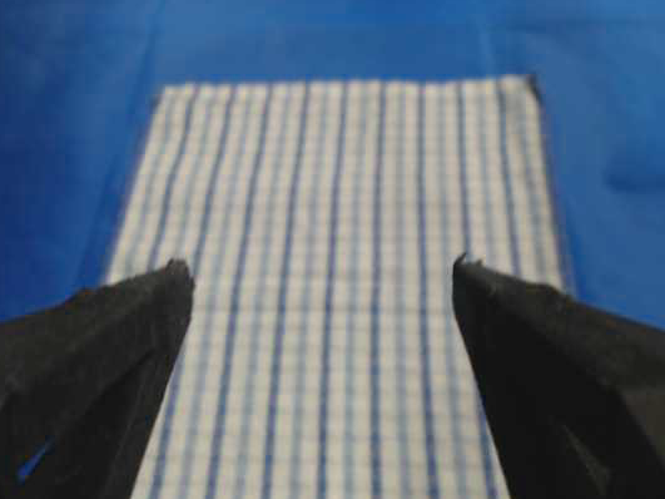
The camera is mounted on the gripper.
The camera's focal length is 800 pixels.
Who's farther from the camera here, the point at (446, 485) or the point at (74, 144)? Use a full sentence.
Between the point at (446, 485) and the point at (74, 144), the object deeper in the scene is the point at (74, 144).
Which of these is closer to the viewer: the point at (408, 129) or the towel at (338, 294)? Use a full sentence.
Comparing the point at (408, 129) and the towel at (338, 294), the smaller distance from the camera belongs to the towel at (338, 294).
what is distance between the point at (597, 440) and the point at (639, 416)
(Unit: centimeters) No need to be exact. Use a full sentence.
The point at (597, 440) and the point at (639, 416) are 1 cm apart.
